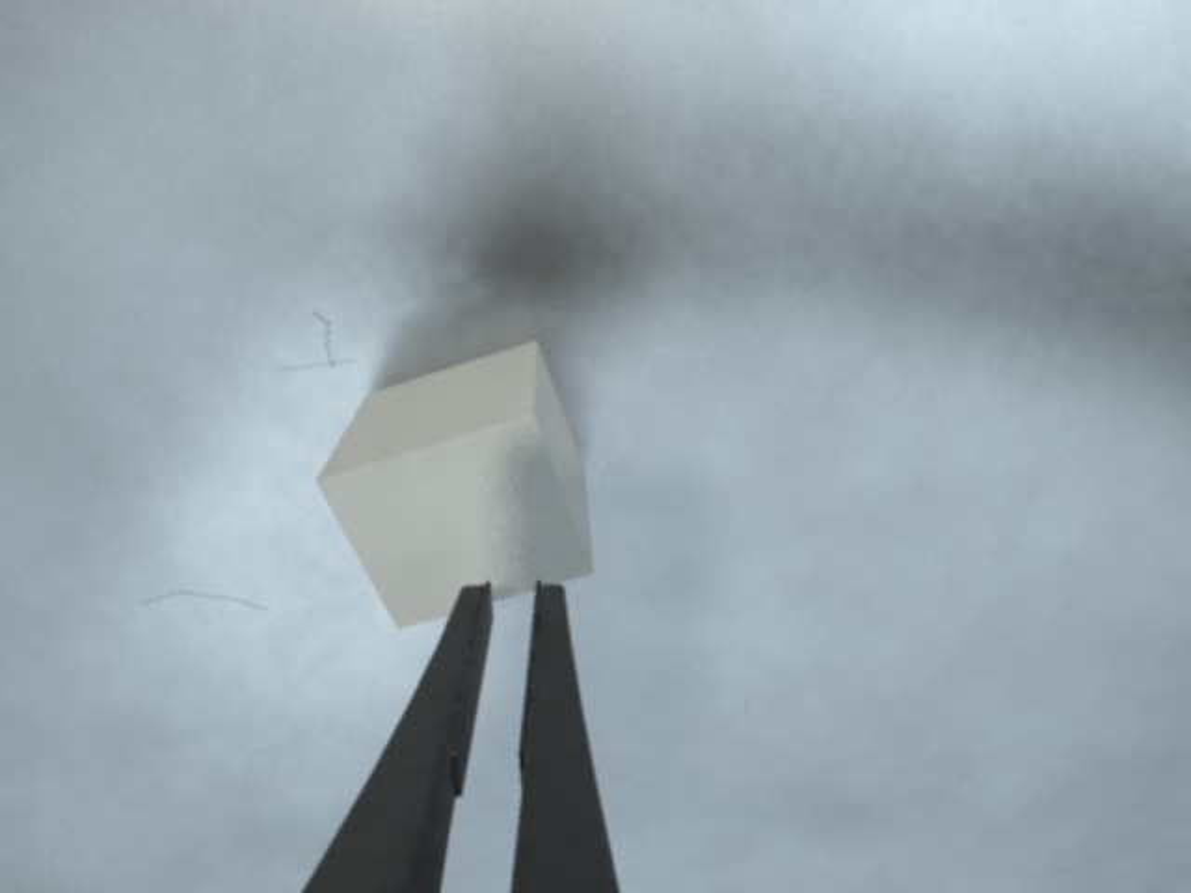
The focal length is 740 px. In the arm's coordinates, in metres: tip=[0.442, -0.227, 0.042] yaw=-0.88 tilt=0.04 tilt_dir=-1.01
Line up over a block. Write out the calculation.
Block: pixel (462, 486)
Where the gripper would land: (520, 519)
Error right in the image ≈ -0.008 m
Error up in the image ≈ 0.006 m
Image right, in the arm's axes = (cos(yaw), sin(yaw)) = (cos(-0.88), sin(-0.88)) = (0.637, -0.771)
Image up, in the arm's axes = (-sin(yaw), cos(yaw)) = (0.771, 0.637)
Move = error right * image right + error up * image up = -0.008 * (0.637, -0.771) + 0.006 * (0.771, 0.637) = (0.000, 0.010) m
New position = tip + move = (0.442, -0.227) + (0.000, 0.010) = (0.442, -0.217) m
Distance to move = sqrt(0.000^2 + 0.010^2) = 0.010 m
Lined up before moving (within 0.02 m)? 0.010 < 0.02, so yes
